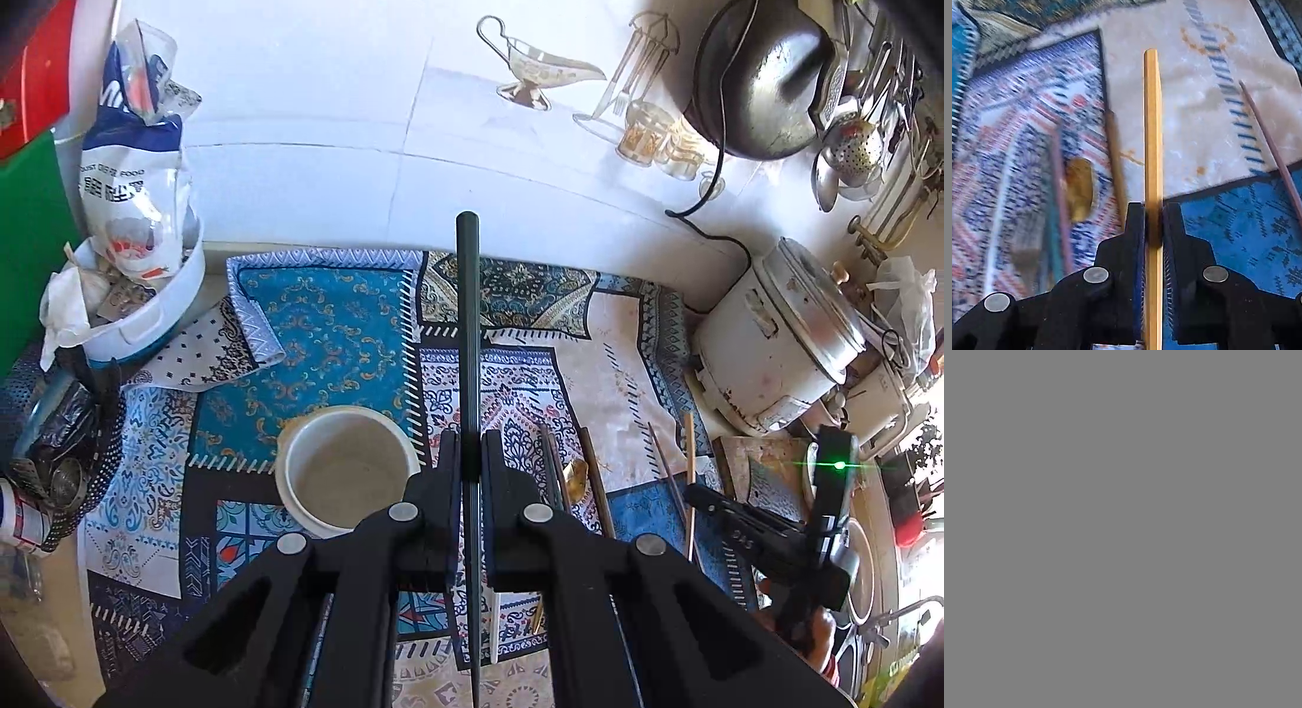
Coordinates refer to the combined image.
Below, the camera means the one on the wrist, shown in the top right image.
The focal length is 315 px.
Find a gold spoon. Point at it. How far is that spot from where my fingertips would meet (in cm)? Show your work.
Where the fingertips would meet: pixel (1150, 223), depth ≈ 12.9 cm
Gold spoon: pixel (1081, 189), depth ≈ 22.6 cm
Ahead = object depth − fingertip depth = 22.6 − 12.9 = 9.7 cm
Right of the fingertips ≈ -5.0 cm
Down from the fingertips ≈ 0.2 cm
Distance = √(ahead² + right² + down²) = √(9.7² + (-5.0)² + 0.2²) = 10.9 cm
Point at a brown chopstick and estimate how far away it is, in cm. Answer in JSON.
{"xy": [1117, 161], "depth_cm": 23.7}
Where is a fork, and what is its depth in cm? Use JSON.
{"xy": [1027, 258], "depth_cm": 21.8}
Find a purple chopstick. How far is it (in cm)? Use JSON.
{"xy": [1295, 196], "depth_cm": 19.7}
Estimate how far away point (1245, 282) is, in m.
0.076
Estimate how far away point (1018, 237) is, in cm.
22.8
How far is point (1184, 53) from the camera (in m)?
0.278
